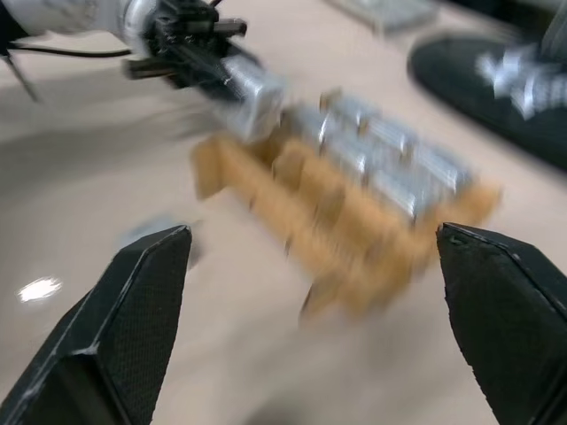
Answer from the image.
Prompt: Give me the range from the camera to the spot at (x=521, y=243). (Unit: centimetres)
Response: 7.4 centimetres.

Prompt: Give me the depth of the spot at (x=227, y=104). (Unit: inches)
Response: Its depth is about 9.6 inches.

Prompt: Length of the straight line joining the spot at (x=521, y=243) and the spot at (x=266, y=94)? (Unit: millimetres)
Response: approx 188 millimetres

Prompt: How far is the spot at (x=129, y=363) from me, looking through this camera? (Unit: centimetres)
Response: It's 6.3 centimetres away.

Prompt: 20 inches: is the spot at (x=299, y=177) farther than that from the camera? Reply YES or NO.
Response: NO

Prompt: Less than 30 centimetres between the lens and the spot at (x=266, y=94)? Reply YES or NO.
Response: YES

